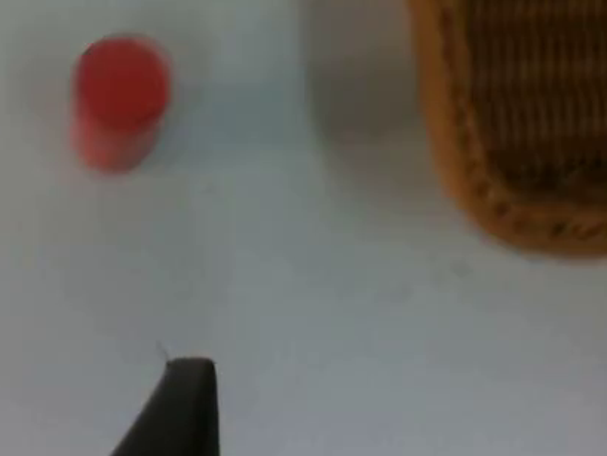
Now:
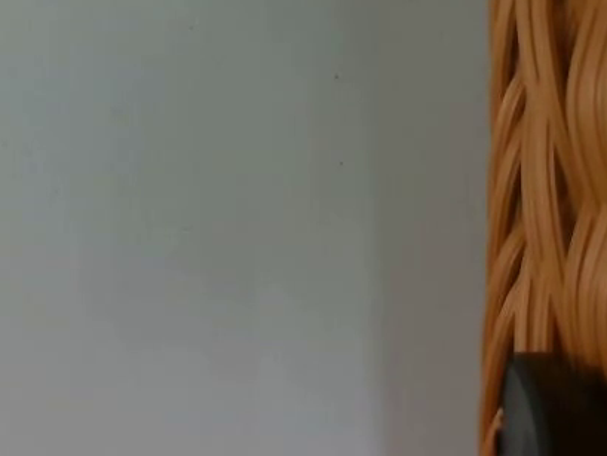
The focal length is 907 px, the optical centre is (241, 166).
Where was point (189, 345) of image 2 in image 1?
out of view
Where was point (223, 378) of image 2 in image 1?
out of view
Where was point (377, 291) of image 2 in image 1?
out of view
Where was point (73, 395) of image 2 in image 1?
out of view
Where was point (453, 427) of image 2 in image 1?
out of view
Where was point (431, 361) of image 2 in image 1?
out of view
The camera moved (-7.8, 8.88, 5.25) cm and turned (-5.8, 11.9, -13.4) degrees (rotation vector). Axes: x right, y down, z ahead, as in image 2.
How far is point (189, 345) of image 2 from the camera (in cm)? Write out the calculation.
Match in image 1: out of view, so can't triangulate
Depth by eye ≈ 25.2 cm
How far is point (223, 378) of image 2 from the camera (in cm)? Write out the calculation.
Match in image 1: out of view, so can't triangulate
Depth by eye ≈ 25.6 cm
